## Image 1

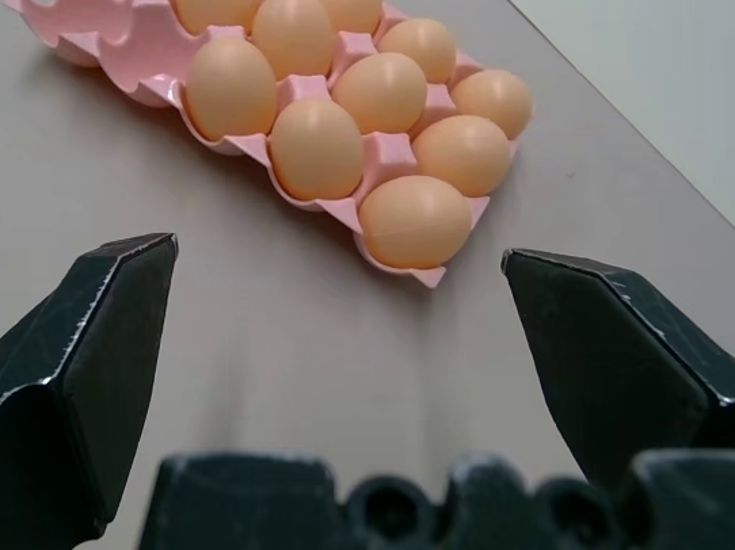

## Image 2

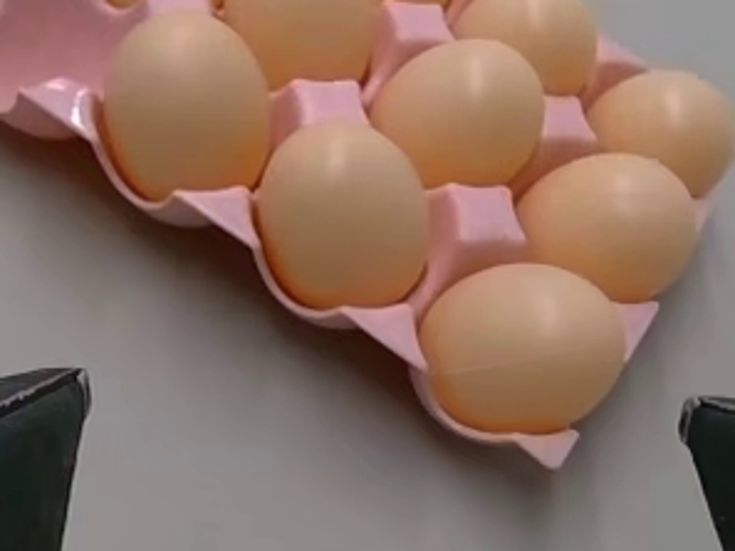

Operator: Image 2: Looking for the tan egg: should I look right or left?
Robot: left
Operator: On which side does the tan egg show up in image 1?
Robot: left
